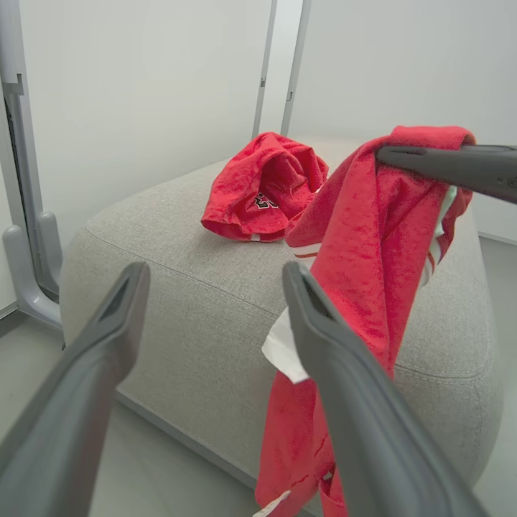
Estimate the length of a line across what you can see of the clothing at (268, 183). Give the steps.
Real span ≈ 14.8 cm
Opposite edges: (226, 237), (299, 144)
Span in pixels = √((299 − 226)² + (237 − 144)²) = 118 px
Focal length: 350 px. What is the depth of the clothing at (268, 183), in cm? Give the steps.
Distance from the camera = focal length × real span / span in pixels = 350 × 14.8 / 118 = 43.9 cm
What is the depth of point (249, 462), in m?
0.412
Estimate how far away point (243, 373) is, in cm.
36.4
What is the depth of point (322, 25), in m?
1.217
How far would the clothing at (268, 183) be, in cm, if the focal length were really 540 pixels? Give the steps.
Distance from the camera = focal length × real span / span in pixels = 540 × 14.8 / 118 = 67.7 cm
